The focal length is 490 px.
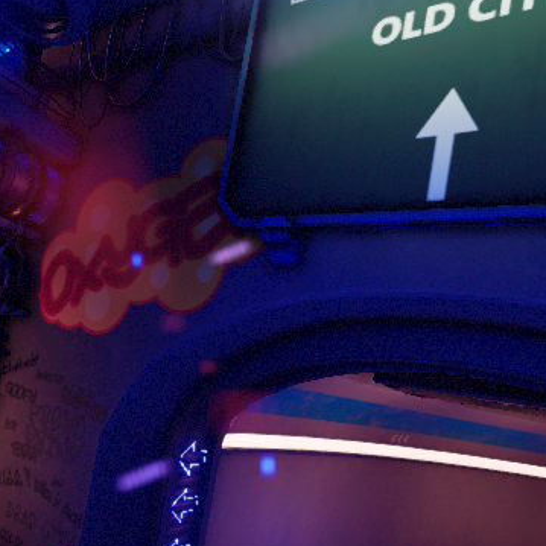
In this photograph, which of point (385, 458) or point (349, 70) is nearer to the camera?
point (349, 70)

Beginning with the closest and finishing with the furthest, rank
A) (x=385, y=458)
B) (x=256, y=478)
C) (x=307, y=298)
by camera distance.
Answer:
(x=307, y=298) → (x=256, y=478) → (x=385, y=458)

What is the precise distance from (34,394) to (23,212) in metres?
4.86

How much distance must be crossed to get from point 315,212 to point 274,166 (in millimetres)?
1324

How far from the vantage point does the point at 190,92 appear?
11.9 metres

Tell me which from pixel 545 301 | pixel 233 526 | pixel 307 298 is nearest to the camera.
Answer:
pixel 545 301

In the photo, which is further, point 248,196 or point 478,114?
point 248,196

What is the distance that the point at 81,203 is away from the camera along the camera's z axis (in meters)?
12.7

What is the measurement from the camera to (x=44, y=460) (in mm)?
10902

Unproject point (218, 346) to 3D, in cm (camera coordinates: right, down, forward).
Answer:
(-131, 172, 1105)

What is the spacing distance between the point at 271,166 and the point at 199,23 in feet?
15.0

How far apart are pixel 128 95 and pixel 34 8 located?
281cm

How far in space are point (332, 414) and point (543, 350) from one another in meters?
12.0

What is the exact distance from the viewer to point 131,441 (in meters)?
11.3

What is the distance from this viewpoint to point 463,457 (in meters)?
29.3

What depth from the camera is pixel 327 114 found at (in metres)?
9.34

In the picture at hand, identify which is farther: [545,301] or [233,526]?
[233,526]

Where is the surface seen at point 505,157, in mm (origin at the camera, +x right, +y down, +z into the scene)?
(3164, -1524, 7839)

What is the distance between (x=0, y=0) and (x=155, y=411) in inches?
385

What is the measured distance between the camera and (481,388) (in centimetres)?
1274

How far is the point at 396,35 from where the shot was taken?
919 cm

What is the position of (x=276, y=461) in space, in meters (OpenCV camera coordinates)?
(0.08, 7.53, 18.70)

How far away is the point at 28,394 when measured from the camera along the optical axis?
11767mm
